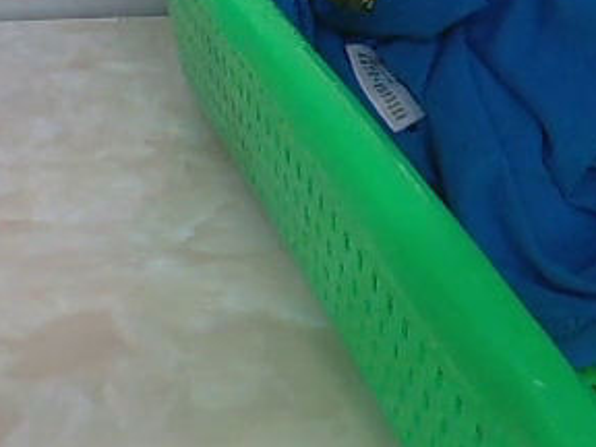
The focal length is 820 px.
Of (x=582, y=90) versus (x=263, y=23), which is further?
(x=582, y=90)

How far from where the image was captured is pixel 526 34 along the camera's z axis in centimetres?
26.7

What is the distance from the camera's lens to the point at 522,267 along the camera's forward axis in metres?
0.240

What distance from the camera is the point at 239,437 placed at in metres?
0.214

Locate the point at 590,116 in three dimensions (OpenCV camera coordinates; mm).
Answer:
(85, -30, 257)

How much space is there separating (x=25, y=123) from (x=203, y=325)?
0.436 ft

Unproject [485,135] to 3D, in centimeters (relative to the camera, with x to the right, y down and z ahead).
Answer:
(5.4, -2.5, 25.1)

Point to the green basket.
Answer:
(402, 338)

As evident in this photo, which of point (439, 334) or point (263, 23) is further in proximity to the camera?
point (263, 23)

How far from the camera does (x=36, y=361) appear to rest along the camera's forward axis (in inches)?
8.90

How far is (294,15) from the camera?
0.251m

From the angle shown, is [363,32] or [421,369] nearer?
[421,369]

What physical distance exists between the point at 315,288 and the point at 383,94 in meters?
0.065

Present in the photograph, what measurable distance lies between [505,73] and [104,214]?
0.451 ft

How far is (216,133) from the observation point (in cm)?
32.4

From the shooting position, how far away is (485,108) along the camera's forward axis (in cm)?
25.7

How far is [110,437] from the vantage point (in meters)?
0.208

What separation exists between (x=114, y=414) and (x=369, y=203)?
0.110 meters
